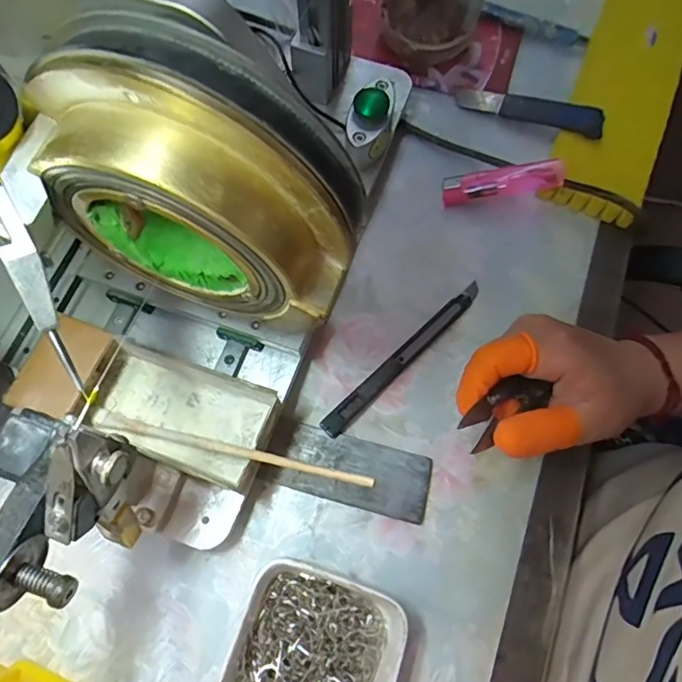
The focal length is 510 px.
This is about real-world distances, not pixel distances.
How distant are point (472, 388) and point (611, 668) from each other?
0.455ft

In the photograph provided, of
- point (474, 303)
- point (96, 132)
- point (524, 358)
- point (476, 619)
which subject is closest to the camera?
point (96, 132)

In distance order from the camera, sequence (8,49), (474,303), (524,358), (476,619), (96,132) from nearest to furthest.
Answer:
(96,132), (8,49), (524,358), (476,619), (474,303)

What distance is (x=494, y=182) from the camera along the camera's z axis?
13.52 inches

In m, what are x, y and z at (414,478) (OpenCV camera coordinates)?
(0.043, 0.080, 0.295)

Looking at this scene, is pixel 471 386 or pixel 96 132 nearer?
pixel 96 132

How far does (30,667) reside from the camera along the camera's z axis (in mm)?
261

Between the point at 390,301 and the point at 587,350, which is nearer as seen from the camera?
the point at 587,350

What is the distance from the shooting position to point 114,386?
11.39 inches

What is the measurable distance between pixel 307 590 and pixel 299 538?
0.031 m

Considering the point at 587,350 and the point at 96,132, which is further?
the point at 587,350

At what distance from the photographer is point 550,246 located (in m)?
0.349

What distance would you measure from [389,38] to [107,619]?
0.432 m

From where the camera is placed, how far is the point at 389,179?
36.7cm

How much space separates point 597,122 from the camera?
356mm

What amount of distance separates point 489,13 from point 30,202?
1.322 ft

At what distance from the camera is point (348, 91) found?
14.67 inches

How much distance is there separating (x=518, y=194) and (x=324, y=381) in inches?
7.24

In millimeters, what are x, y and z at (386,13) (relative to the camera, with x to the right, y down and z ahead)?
(34, -242, 373)

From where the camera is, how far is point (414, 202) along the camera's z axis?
0.357 metres

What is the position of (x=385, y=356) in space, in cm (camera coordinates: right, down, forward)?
(2.9, 1.0, 32.4)

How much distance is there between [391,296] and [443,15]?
0.221 metres

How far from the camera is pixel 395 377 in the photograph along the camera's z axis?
1.033 feet
